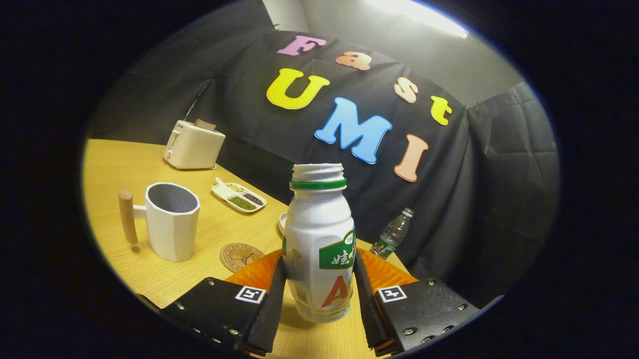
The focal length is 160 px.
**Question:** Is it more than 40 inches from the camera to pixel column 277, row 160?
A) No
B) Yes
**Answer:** A)

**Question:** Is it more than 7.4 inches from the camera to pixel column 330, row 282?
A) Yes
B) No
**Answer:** B)

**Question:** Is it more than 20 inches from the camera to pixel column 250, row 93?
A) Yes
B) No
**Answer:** A)

